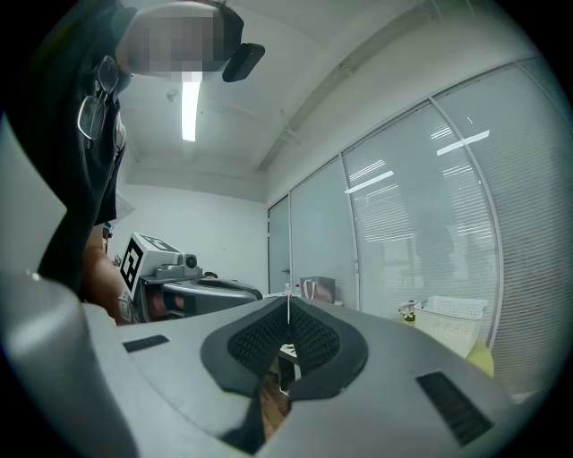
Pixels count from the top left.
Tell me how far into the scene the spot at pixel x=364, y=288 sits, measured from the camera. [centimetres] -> Somewhere near 103.7 cm.
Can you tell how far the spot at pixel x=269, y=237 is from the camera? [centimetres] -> About 273.4 cm.
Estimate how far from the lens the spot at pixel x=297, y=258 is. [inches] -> The depth is 74.2 in.
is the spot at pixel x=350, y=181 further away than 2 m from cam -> Nope
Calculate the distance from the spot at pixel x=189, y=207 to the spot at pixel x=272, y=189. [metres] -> That's roughly 1.699 m.
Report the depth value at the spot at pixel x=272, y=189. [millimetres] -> I'd estimate 2765 mm.
